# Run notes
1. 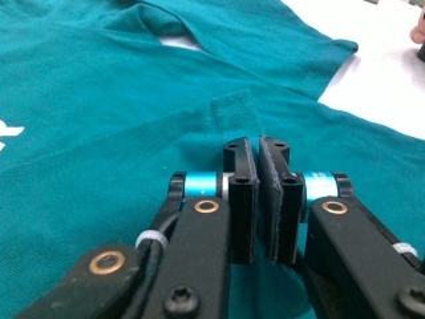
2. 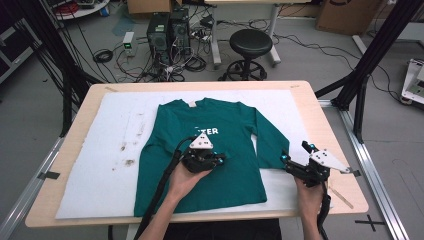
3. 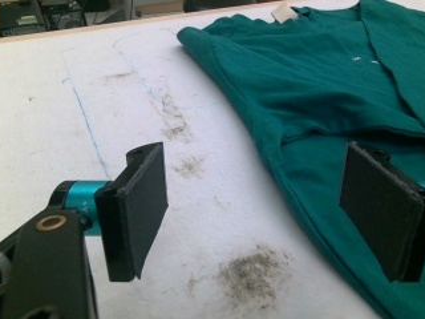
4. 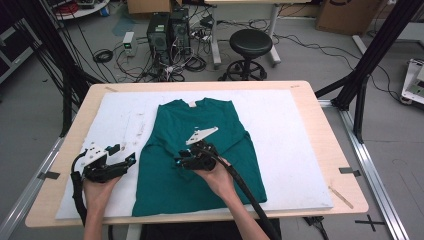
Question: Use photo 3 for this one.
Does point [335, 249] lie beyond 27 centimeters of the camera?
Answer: No

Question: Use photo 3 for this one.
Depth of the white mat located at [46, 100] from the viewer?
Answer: Approx. 22.8 centimeters

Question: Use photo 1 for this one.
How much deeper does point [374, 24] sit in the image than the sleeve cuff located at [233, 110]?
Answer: Approx. 12.6 centimeters

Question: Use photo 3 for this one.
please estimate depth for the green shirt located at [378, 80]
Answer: Approx. 24.7 centimeters

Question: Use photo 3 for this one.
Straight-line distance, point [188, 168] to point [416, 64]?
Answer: Approx. 25.8 centimeters

